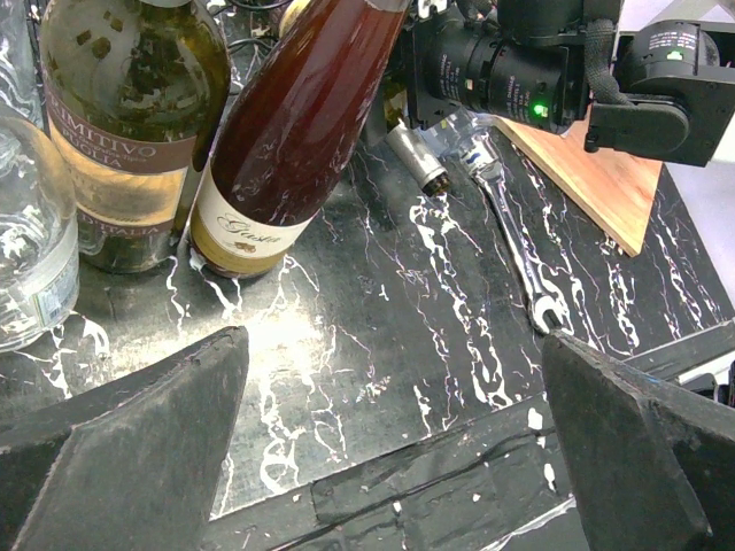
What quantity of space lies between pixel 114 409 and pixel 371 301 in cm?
35.9

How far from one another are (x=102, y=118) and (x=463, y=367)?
0.35m

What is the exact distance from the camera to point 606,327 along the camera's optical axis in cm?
57.3

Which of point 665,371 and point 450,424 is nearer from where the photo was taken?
point 450,424

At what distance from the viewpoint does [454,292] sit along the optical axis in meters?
0.49

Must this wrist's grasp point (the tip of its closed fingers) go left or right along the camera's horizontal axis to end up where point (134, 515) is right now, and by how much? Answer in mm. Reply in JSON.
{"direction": "left", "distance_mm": 49}

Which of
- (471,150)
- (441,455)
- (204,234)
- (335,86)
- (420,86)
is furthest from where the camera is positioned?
(471,150)

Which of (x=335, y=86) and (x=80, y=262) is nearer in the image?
(x=335, y=86)

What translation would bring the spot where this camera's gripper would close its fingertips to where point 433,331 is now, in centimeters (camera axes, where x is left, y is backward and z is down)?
(-5.4, -31.2, 3.3)

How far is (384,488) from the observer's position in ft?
1.29

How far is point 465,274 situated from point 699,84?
28.0 centimetres

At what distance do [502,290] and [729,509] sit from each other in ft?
1.53

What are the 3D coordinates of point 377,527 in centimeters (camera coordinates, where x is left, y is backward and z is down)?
(-0.8, -37.8, 19.4)

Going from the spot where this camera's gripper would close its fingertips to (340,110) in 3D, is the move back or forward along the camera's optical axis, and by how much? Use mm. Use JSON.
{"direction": "forward", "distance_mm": 88}

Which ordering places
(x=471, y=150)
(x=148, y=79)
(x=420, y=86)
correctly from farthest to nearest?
(x=471, y=150) → (x=420, y=86) → (x=148, y=79)

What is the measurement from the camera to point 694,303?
0.68 metres

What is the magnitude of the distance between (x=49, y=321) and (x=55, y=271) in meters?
0.07

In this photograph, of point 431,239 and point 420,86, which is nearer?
point 420,86

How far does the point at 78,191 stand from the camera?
10.43 inches

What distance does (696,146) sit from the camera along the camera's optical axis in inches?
11.07

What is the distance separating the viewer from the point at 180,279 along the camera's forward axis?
0.38 meters

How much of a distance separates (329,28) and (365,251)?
26.6 cm

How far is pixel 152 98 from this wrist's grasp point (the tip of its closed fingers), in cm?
14.5

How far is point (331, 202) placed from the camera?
0.46 metres

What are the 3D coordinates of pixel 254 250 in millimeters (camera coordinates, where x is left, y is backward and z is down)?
(75, -340, -16)

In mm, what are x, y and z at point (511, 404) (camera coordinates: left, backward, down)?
(-140, -472, 125)

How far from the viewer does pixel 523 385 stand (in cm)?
48.6
